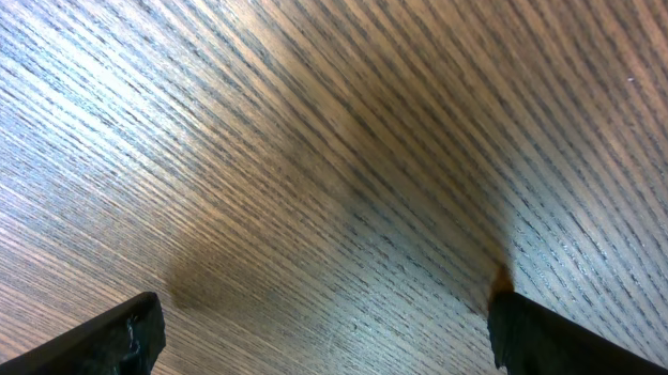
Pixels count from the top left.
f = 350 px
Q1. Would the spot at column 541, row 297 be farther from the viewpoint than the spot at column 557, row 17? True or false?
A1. true

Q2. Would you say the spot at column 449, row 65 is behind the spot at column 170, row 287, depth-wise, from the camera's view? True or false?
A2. false

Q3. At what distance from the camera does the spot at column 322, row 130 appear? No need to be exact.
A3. approximately 3 in

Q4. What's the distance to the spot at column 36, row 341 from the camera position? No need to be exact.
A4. approximately 5 in

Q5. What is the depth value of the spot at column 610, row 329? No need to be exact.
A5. approximately 4 in

